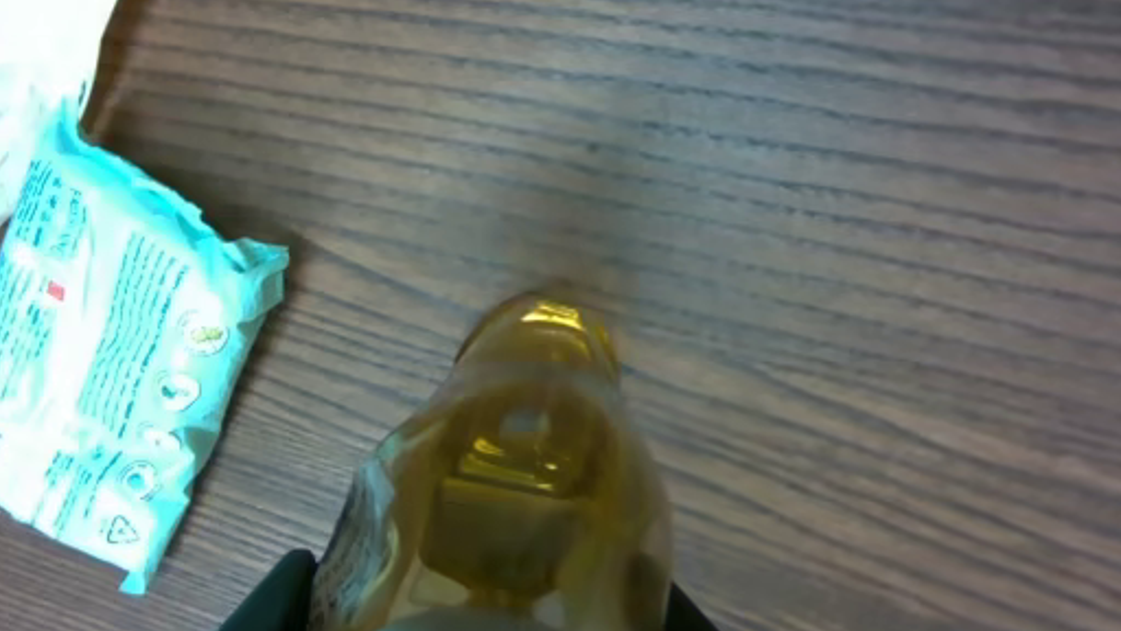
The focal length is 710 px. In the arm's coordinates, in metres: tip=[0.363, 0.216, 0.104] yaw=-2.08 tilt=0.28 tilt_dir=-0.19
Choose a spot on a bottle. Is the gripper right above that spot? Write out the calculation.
Bottle: pixel (495, 561)
Spot straight below the gripper: (529, 393)
Error right in the image ≈ 0.002 m
Error up in the image ≈ 0.013 m (measured parallel to the ground, though from here the point appears below the landing spot)
Image right, in the arm's axes = (cos(yaw), sin(yaw)) = (cos(-2.08), sin(-2.08)) = (-0.487, -0.873)
Image up, in the arm's axes = (-sin(yaw), cos(yaw)) = (0.873, -0.487)
Move = error right × image right + error up × image up = 0.002 × (-0.487, -0.873) + 0.013 × (0.873, -0.487) = (0.010, -0.008) m
Target = tip + move = (0.363, 0.216) + (0.010, -0.008) = (0.373, 0.208) m
Distance to move = √(0.010² + (-0.008)²) = 0.013 m
Lined up (within 0.02 m)? 0.013 < 0.02, so yes
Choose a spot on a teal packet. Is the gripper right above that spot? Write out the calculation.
Teal packet: pixel (128, 303)
Spot straight below the gripper: (529, 393)
Error right in the image ≈ -0.102 m
Error up in the image ≈ 0.028 m
Image right, in the arm's axes = (cos(yaw), sin(yaw)) = (cos(-2.08), sin(-2.08)) = (-0.487, -0.873)
Image up, in the arm's axes = (-sin(yaw), cos(yaw)) = (0.873, -0.487)
Move = error right × image right + error up × image up = -0.102 × (-0.487, -0.873) + 0.028 × (0.873, -0.487) = (0.074, 0.075) m
Target = tip + move = (0.363, 0.216) + (0.074, 0.075) = (0.437, 0.291) m
Distance to move = √(0.074² + 0.075²) = 0.105 m
Lined up (within 0.02 m)? 0.105 ≥ 0.02, so no
